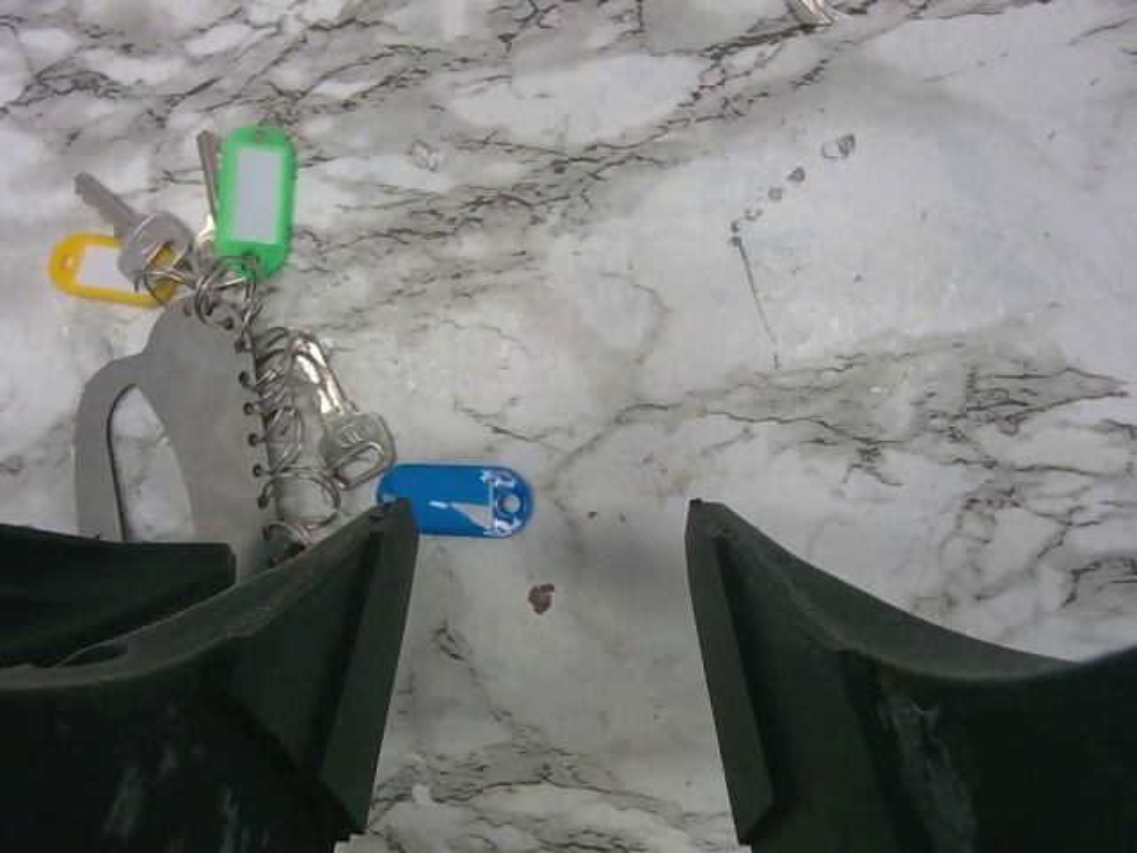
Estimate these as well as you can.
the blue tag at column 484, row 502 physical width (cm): 2.1
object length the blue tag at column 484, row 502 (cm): 4.8
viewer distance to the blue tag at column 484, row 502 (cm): 21.2
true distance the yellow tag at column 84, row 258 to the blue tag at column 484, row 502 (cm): 16.6
